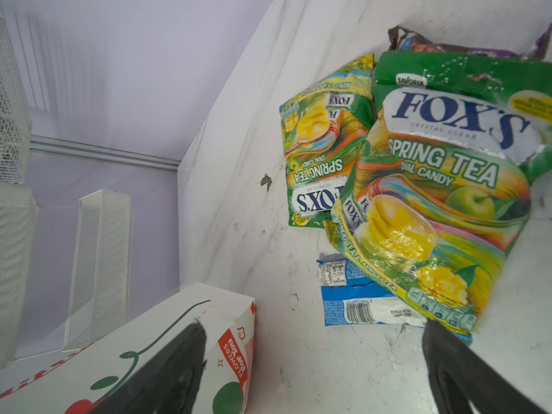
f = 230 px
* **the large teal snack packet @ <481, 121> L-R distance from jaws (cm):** right by 9.6
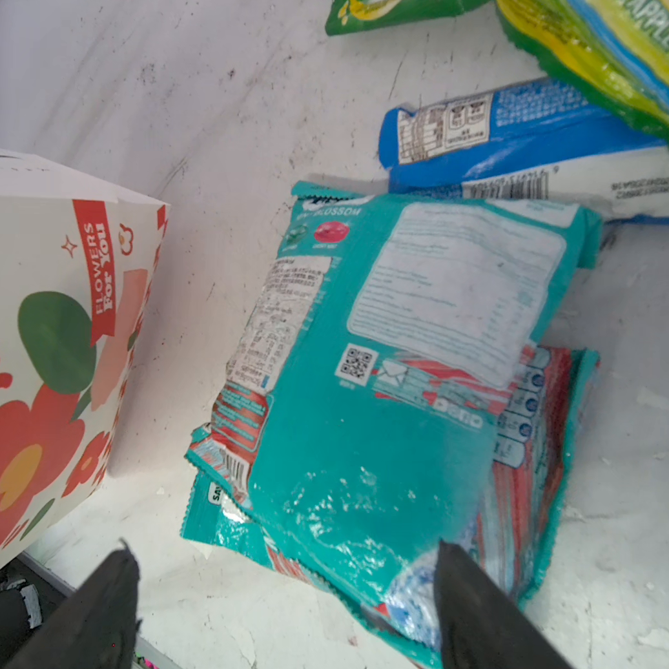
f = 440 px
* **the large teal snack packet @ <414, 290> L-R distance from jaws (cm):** right by 4.9
